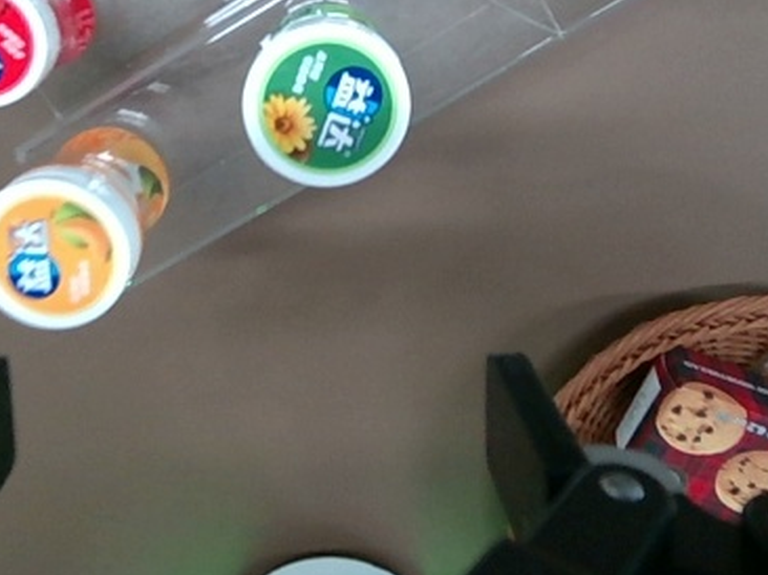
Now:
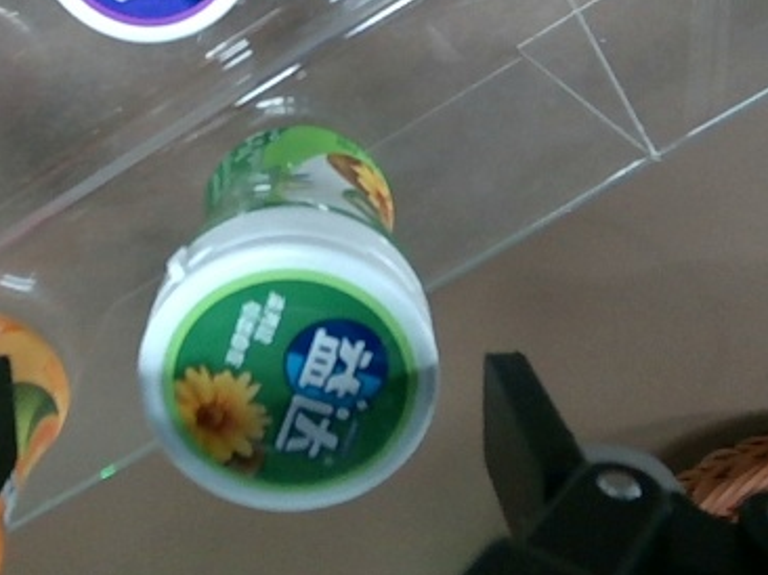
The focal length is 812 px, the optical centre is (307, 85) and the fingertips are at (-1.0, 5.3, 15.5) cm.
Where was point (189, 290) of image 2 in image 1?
[273, 50]
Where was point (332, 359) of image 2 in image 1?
[351, 91]
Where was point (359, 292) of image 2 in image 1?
[367, 52]
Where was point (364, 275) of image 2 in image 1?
[370, 43]
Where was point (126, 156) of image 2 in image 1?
[212, 25]
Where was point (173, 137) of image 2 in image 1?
[245, 11]
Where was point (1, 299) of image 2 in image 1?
[124, 122]
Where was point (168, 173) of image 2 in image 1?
[241, 37]
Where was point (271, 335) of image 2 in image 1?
[318, 76]
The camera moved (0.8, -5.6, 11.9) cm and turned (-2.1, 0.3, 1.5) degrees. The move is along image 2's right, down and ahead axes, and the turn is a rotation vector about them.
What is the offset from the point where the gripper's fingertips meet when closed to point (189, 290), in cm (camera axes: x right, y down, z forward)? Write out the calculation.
Match in image 1: (273, 50)
Lens distortion: small
Without the rotation = (273, 50) rotated by (2.1, -0.3, -1.5) degrees = (267, 21)
Shift in y = 21 - 290 = -269 px
Pixels from centre = 21 - 85 = -64 px
Depth = (focal length · move down - pixels from centre · move ahead) / shift = (812 · (-5.6) - (-64) · 11.9) / (-269) = (-4547.2 - (-761.6)) / (-269) = -3785.6 / (-269) = 14.1 cm
Right of the camera = (x - centre x) · depth / focal length = (189 - 307) · 14.1 / 812 = -2.0 cm
Down from the camera = (y - centre y) · depth / focal length = (290 - 85) · 14.1 / 812 = 3.6 cm
From the fingertips = (right, down, depth) - fingertips = (-2.0, 3.6, 14.1) - (-1.0, 5.3, 15.5) = (-1.0, -1.7, -1.4) cm
If I closed now, would that point be between the fingertips? no
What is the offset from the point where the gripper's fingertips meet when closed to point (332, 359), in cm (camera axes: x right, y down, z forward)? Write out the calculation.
Match in image 1: (351, 91)
Lens distortion: small
Without the rotation = (351, 91) rotated by (2.1, -0.3, -1.5) degrees = (347, 60)
Shift in y = 60 - 359 = -299 px
Pixels from centre = 60 - 85 = -25 px
Depth = (focal length · move down - pixels from centre · move ahead) / shift = (812 · (-5.6) - (-25) · 11.9) / (-299) = (-4547.2 - (-297.5)) / (-299) = -4249.7 / (-299) = 14.2 cm
Right of the camera = (x - centre x) · depth / focal length = (332 - 307) · 14.2 / 812 = 0.4 cm
Down from the camera = (y - centre y) · depth / focal length = (359 - 85) · 14.2 / 812 = 4.8 cm
From the fingertips = (right, down, depth) - fingertips = (0.4, 4.8, 14.2) - (-1.0, 5.3, 15.5) = (1.4, -0.5, -1.3) cm
If I closed now, would that point be between the fingertips? yes
